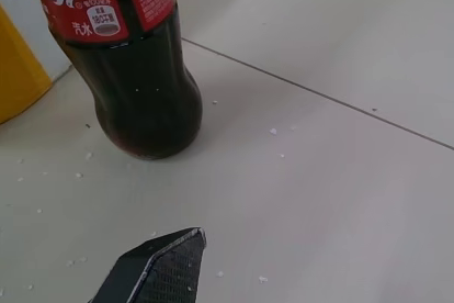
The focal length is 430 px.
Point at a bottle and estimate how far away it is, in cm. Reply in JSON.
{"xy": [110, 2], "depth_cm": 16.2}
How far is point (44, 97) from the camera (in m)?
0.26
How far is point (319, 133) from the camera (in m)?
0.25
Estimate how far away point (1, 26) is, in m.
0.21
